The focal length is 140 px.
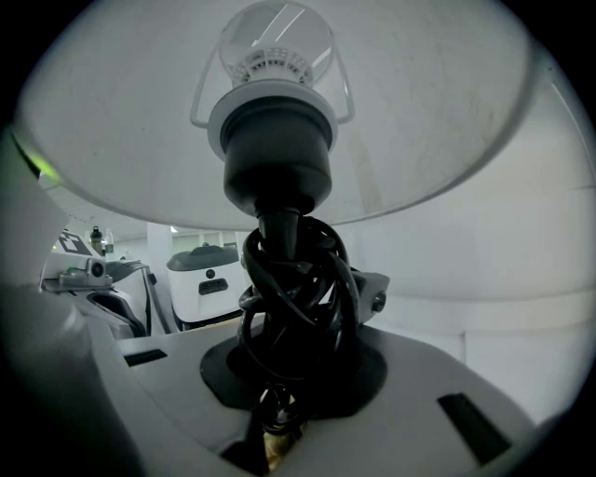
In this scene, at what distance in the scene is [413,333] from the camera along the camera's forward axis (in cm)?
24.4

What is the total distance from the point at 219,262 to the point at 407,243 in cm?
88.7

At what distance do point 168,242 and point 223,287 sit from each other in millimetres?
1048

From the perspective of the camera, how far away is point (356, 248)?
1.262 ft

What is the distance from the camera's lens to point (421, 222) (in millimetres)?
246

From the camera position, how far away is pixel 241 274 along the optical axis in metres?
0.849

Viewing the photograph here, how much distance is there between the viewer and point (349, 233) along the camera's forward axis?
398 millimetres

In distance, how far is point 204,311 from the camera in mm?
661

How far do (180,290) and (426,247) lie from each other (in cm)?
105.0

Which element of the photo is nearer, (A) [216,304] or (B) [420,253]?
(B) [420,253]

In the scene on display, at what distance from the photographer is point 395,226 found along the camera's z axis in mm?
294

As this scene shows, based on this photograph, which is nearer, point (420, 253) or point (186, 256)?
point (420, 253)

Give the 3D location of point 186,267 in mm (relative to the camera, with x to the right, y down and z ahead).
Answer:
(-632, 173, 661)

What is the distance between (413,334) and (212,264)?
933mm

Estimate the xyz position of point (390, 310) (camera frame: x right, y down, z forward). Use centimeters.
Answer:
(23.4, 18.8, 29.9)

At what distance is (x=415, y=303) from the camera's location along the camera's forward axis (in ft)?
0.831

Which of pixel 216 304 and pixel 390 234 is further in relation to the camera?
pixel 216 304
